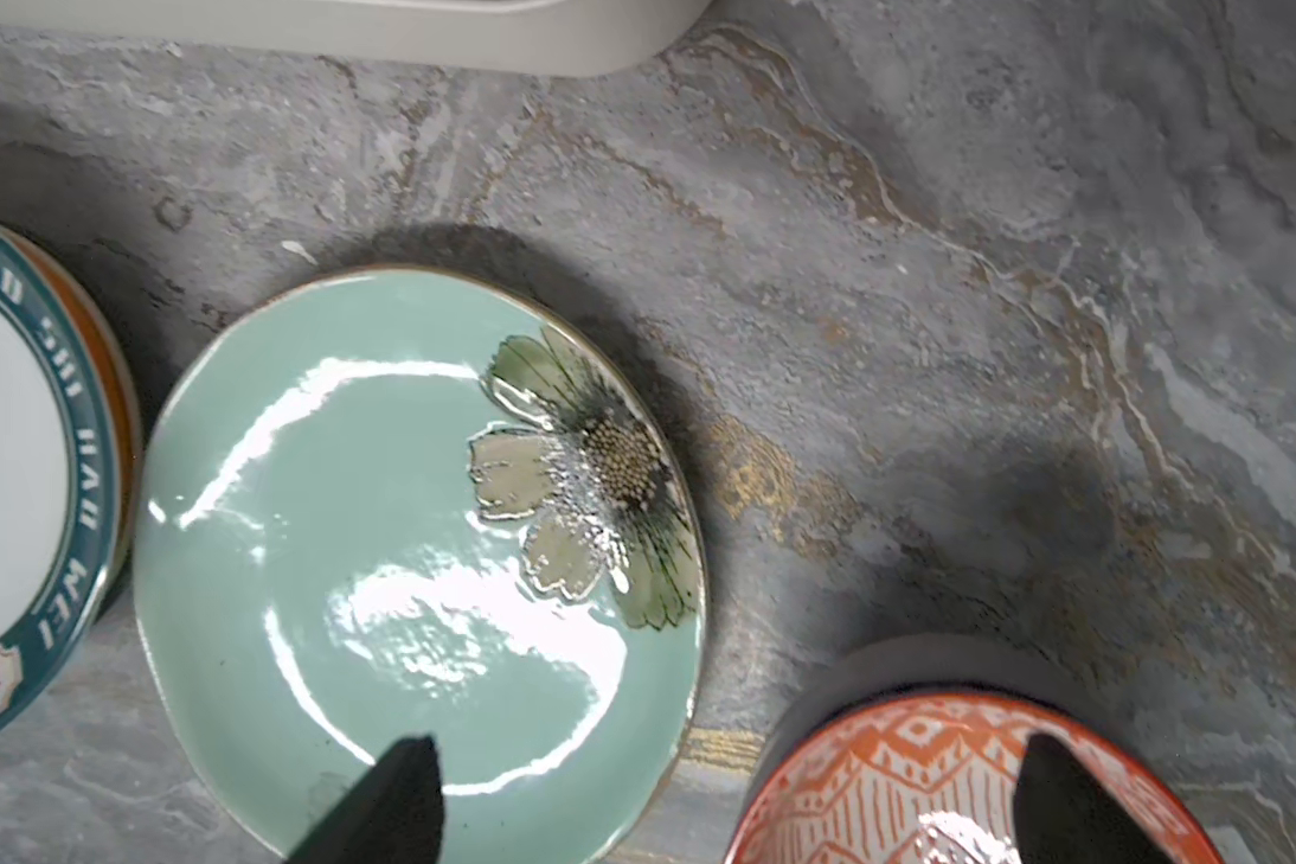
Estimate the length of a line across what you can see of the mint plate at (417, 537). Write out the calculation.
Physical size ≈ 19.5 cm
Opposite edges: (139, 521), (704, 648)
Size in the image = sqrt((704 - 139)^2 + (648 - 521)^2) = 579 px
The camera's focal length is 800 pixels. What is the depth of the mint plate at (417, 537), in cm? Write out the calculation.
Depth = focal length * physical size / size in the image = 800 * 19.5 / 579 = 26.9 cm
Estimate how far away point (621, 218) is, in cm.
26.3
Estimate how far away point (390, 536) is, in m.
0.279
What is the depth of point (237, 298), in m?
0.285
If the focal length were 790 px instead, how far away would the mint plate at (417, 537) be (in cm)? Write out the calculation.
Depth = focal length * physical size / size in the image = 790 * 19.5 / 579 = 26.6 cm
